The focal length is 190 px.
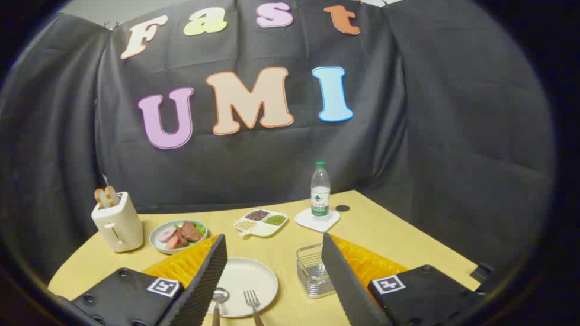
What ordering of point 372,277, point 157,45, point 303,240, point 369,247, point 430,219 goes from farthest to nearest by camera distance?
point 430,219
point 157,45
point 303,240
point 369,247
point 372,277

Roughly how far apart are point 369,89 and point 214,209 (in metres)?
0.977

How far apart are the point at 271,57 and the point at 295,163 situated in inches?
21.58

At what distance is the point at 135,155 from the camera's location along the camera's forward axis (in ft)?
2.279

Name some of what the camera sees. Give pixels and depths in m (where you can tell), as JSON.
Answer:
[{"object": "bottle", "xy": [320, 189], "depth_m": 0.593}, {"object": "wire cutlery holder", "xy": [312, 270]}, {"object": "white plate", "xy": [247, 277], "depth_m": 0.365}, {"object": "spoon", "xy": [217, 310]}]

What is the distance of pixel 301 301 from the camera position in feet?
0.948

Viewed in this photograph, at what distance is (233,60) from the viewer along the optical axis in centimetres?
69.7

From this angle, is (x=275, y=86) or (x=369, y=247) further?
(x=275, y=86)

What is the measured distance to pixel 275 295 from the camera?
294 mm

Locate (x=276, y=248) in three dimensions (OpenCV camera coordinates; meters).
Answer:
(-0.033, 0.273, 0.493)

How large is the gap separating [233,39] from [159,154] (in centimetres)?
67.6

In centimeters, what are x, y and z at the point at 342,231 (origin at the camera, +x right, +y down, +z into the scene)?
(16.5, 23.8, 54.7)

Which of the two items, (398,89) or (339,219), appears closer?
(339,219)

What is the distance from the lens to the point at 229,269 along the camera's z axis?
1.276ft

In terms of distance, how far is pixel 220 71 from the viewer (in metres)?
0.699

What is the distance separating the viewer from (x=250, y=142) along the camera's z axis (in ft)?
2.587

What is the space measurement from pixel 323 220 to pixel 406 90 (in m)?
0.863

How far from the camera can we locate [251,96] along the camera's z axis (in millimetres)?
748
